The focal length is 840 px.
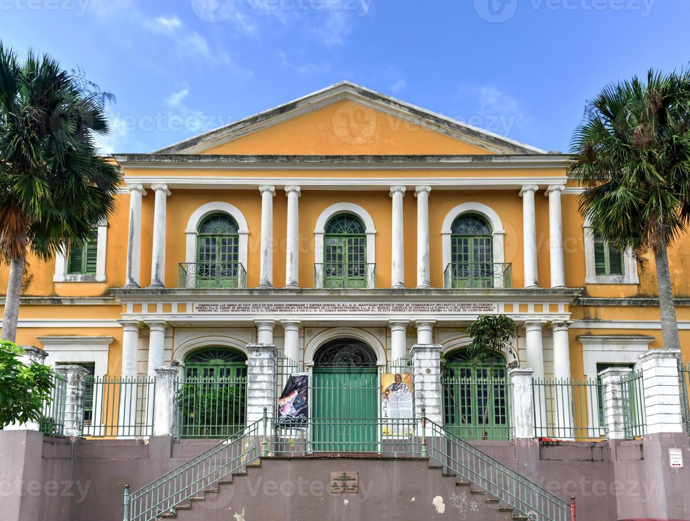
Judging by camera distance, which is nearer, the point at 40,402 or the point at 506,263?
the point at 40,402

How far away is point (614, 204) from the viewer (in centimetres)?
1984

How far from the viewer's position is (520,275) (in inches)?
977

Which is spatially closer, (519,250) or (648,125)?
(648,125)

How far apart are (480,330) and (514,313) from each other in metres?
1.76

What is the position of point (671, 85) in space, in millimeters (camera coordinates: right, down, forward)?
(7618, -4079, 19641)

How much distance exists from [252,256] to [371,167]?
442 centimetres

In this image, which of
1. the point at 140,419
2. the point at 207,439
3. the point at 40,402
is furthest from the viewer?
the point at 140,419

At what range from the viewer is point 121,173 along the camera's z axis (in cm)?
2534

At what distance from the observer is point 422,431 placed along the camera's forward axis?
16.3 meters

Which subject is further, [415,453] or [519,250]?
[519,250]

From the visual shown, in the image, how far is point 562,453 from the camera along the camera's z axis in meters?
17.1

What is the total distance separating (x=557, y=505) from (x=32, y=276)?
16.9 meters

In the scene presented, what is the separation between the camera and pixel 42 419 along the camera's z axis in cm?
1571

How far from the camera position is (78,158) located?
60.9ft

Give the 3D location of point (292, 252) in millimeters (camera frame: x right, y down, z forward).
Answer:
(-1496, -220, 24016)

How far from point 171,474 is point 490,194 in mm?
13543

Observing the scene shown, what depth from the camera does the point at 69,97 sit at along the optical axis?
18766mm

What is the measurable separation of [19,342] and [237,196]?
25.1 feet

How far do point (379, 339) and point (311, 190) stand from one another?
16.1 ft

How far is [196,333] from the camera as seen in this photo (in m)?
24.5

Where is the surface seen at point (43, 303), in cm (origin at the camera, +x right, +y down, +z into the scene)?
(-887, 126, 2477)

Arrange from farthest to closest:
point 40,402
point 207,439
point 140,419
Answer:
point 140,419 → point 207,439 → point 40,402
